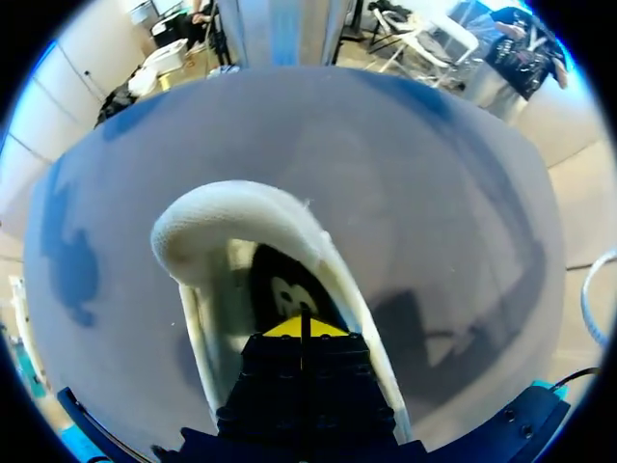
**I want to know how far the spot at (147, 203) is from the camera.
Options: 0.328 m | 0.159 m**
0.159 m

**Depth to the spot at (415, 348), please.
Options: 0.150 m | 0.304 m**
0.150 m

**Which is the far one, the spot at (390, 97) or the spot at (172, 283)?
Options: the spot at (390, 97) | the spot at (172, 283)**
the spot at (390, 97)

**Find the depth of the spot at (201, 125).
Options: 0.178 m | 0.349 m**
0.178 m

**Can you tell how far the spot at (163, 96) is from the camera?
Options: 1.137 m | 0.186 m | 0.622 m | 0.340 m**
0.186 m

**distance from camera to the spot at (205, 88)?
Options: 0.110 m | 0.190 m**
0.190 m

